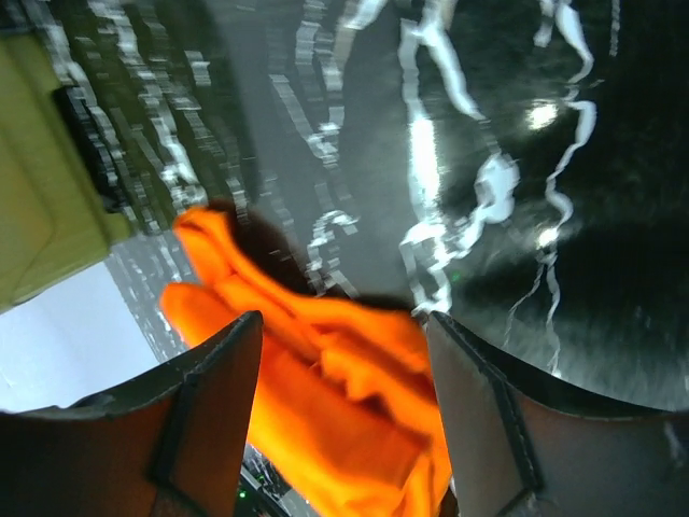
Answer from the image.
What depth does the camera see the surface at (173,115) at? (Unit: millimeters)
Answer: About 249 mm
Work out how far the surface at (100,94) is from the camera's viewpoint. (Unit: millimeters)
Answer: About 326 mm
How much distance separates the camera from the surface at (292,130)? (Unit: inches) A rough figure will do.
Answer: About 7 in
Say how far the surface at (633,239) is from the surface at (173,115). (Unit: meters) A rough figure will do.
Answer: About 0.24 m
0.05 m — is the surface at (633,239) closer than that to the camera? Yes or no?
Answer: No
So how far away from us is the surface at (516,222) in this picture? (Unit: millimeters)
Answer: About 120 mm
